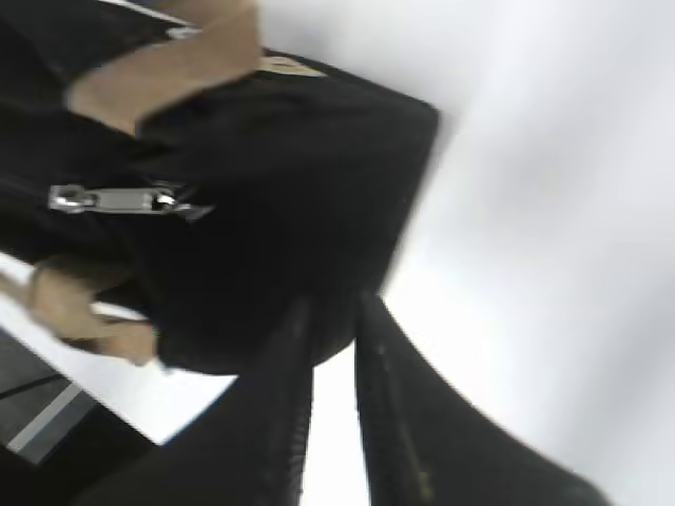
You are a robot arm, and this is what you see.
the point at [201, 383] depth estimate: 39.4 centimeters
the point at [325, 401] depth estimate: 36.6 centimeters
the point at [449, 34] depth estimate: 32.0 centimeters
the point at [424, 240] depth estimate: 33.6 centimeters
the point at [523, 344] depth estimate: 32.4 centimeters
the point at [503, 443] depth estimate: 6.8 centimeters
